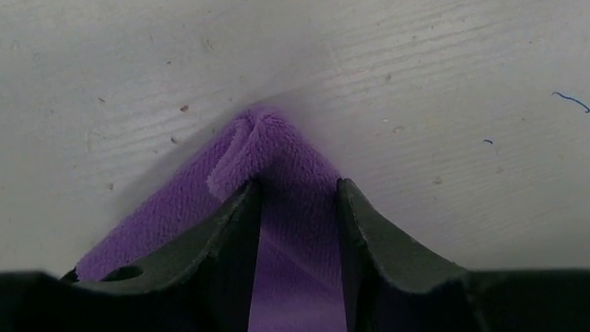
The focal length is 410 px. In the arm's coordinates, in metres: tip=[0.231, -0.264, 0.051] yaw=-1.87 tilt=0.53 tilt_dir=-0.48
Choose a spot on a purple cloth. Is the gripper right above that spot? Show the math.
Purple cloth: at (296, 324)
Where the gripper would land: (297, 167)
Offset right in the image: about -0.001 m
Offset up in the image: about -0.091 m
Image right, in the arm's axes = (cos(yaw), sin(yaw)) = (cos(-1.87), sin(-1.87)) = (-0.295, -0.956)
Image up, in the arm's axes = (-sin(yaw), cos(yaw)) = (0.956, -0.295)
Move = offset right * image right + offset up * image up = -0.001 * (-0.295, -0.956) + (-0.091) * (0.956, -0.295) = (-0.087, 0.028) m
Goal = tip + move = (0.231, -0.264) + (-0.087, 0.028) = (0.144, -0.236) m
Length of the move = sqrt((-0.087)^2 + 0.028^2) = 0.091 m
Lined up (within 0.02 m)? 0.091 >= 0.02, so no
